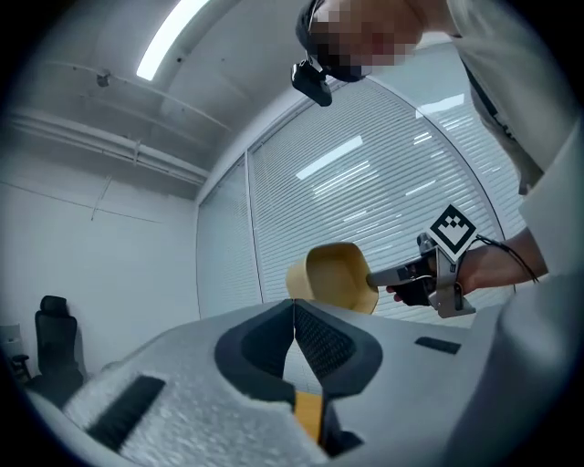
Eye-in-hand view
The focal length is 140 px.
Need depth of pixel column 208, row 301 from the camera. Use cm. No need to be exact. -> ~114 cm
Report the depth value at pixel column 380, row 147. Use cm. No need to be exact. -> ~51 cm
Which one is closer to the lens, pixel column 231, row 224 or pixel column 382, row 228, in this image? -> Pixel column 382, row 228
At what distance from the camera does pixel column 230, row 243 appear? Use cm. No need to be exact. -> ~102 cm
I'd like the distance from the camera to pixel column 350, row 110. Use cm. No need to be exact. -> ~62 cm
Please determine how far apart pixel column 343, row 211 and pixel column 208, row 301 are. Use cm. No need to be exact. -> ~141 cm
